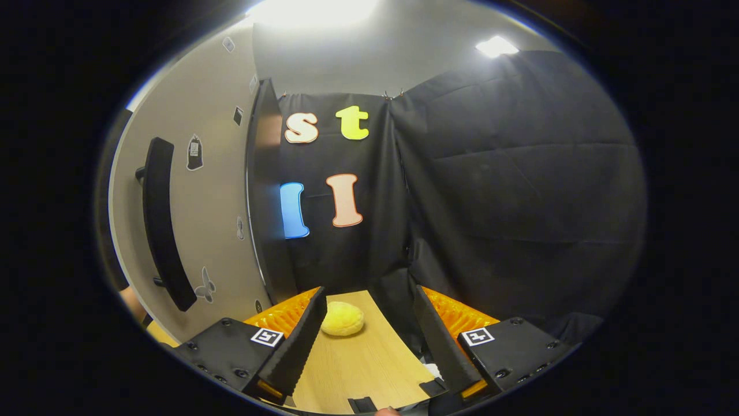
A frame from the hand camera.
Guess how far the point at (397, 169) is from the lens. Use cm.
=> 87 centimetres
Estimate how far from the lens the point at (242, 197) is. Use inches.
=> 11 inches
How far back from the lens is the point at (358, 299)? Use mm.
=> 681 millimetres
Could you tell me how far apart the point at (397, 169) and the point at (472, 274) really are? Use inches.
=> 25 inches
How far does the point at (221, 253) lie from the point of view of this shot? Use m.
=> 0.19 metres
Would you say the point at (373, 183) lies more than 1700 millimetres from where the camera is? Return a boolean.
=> False
